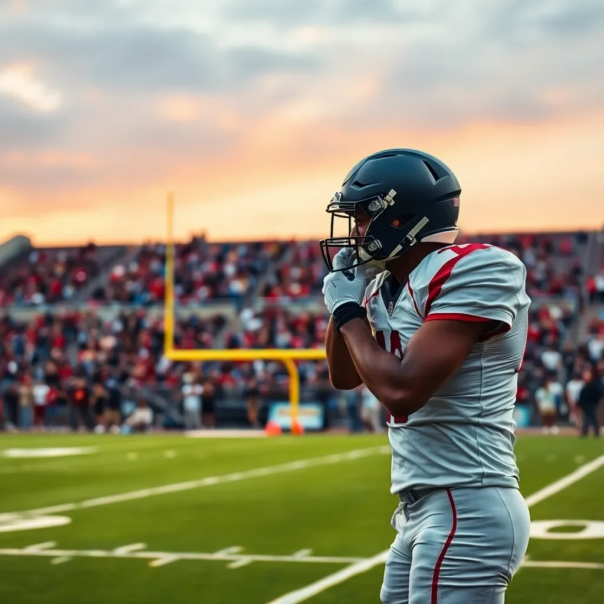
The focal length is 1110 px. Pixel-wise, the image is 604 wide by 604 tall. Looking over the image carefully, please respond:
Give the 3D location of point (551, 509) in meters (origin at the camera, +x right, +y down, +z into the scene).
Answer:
(2.15, 1.78, 9.54)

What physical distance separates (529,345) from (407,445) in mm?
24866

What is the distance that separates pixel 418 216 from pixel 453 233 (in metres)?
0.12

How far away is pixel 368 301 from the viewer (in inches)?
112

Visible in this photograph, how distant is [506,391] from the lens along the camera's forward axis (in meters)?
2.69

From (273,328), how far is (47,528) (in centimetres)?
2014

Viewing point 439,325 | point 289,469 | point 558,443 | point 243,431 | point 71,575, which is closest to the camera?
point 439,325

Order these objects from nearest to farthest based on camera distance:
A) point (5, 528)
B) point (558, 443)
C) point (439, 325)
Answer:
1. point (439, 325)
2. point (5, 528)
3. point (558, 443)

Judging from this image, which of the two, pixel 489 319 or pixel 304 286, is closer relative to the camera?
pixel 489 319

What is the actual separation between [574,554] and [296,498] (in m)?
4.08

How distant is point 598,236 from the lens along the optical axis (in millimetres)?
34625

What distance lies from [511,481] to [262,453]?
14.7m

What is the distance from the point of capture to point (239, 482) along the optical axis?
12.4 meters

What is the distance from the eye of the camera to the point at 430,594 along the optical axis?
8.36ft

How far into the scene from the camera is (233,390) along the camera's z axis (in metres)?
25.5

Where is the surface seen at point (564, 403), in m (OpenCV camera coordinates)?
(5.79, 2.23, 24.47)

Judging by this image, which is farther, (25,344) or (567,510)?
(25,344)

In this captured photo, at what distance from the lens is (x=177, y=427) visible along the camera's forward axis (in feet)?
84.7

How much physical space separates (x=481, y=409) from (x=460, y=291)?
1.00ft

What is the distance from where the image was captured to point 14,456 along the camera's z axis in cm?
1702

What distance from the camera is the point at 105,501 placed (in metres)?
10.5

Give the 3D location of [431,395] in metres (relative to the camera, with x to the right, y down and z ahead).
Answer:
(0.29, 0.21, 2.53)

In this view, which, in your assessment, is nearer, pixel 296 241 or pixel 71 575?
pixel 71 575
